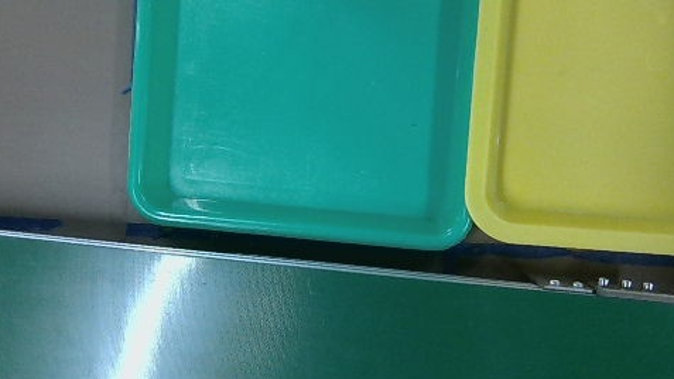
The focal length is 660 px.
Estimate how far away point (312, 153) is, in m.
0.491
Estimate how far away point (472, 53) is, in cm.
47.2
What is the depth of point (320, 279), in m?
0.427
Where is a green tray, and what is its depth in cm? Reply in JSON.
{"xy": [307, 20], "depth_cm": 48.3}
